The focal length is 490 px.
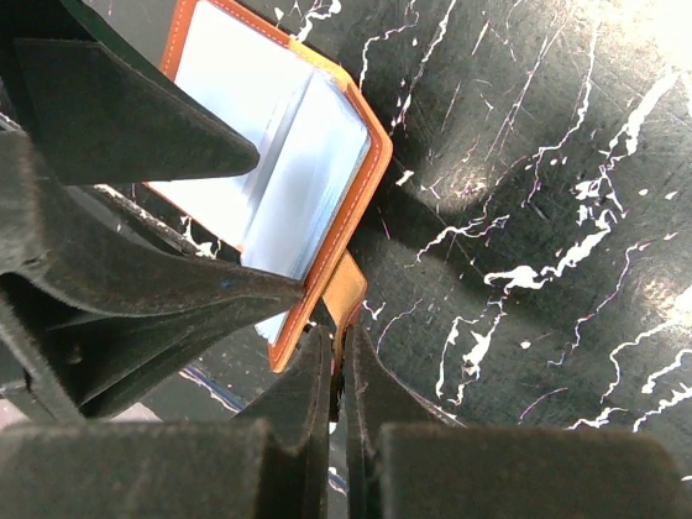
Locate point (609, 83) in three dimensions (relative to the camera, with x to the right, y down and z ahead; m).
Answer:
(0.089, -0.059, 0.164)

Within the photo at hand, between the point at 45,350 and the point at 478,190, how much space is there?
0.513ft

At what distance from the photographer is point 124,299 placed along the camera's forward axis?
9.1cm

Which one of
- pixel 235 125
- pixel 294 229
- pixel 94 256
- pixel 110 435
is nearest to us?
pixel 110 435

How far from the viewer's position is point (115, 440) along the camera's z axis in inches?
1.25

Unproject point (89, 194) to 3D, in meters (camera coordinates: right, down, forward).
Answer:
(-0.157, -0.040, 0.296)

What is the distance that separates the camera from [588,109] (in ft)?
0.555

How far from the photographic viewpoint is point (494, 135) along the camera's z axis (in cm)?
18.5

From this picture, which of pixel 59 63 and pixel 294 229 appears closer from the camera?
pixel 59 63

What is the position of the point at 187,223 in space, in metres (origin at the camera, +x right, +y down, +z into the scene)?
(-0.086, -0.020, 0.264)

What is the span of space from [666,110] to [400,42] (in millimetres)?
96

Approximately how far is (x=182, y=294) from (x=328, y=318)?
0.444 feet

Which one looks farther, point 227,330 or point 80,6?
point 227,330

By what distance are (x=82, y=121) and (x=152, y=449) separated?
0.149 m

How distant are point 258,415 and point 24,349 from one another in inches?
1.74

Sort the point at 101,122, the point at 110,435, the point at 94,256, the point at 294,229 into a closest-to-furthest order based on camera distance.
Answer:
the point at 110,435, the point at 94,256, the point at 101,122, the point at 294,229

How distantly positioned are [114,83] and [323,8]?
9.5 centimetres

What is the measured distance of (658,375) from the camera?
0.184 m

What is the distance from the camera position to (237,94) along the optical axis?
215mm

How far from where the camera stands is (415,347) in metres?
0.226

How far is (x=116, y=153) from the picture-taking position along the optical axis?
167mm

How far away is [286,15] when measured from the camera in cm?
20.6
